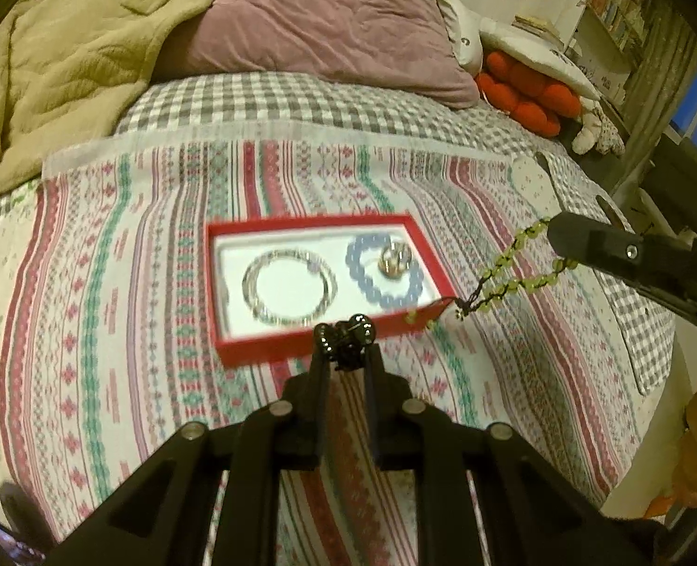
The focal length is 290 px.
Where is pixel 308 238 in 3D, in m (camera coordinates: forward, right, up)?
(0.227, -0.032, 0.036)

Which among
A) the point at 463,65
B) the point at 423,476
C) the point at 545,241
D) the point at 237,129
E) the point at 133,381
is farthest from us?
the point at 463,65

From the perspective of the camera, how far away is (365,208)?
0.315 metres

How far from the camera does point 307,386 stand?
0.091 metres

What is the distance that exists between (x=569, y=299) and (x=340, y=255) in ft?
1.174

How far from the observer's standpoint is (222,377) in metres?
0.184

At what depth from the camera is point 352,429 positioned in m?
0.191

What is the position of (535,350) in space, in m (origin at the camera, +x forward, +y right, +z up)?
(0.271, 0.213, -0.077)

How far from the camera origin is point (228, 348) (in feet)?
0.513

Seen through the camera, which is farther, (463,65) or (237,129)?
(463,65)

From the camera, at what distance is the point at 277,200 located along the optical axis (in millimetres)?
299

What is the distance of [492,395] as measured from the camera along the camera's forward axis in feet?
0.759

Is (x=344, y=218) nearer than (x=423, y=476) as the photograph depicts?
No

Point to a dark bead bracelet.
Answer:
(352, 333)

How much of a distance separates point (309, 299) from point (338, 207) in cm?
14.1

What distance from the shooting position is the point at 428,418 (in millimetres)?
71

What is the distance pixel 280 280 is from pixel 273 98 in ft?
1.011

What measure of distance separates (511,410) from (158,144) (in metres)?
0.477
